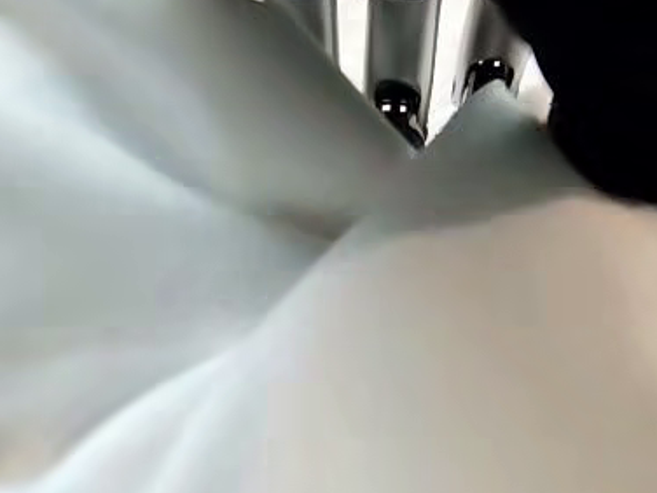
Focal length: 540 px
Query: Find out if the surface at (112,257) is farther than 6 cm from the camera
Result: yes
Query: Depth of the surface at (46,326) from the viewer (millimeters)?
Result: Depth: 106 mm.
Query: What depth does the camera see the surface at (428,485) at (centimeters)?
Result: The surface at (428,485) sits about 7.5 cm away.
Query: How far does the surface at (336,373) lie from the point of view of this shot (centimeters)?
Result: That's 8.3 cm.
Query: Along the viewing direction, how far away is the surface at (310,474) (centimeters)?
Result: The surface at (310,474) sits about 7.8 cm away.
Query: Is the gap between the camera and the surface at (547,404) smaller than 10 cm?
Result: yes
